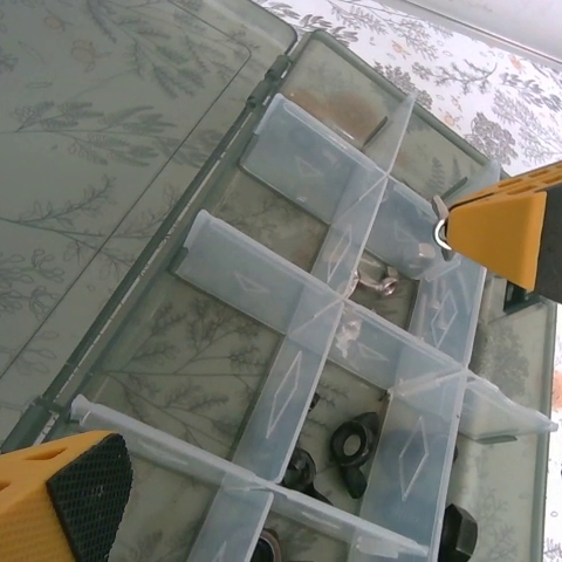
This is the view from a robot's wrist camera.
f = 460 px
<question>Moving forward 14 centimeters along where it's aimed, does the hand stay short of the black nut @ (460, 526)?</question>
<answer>No.</answer>
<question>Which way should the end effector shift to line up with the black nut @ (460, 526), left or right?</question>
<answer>right</answer>
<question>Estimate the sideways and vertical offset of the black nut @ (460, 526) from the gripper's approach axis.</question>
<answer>5.4 centimeters right, 11.8 centimeters down.</answer>
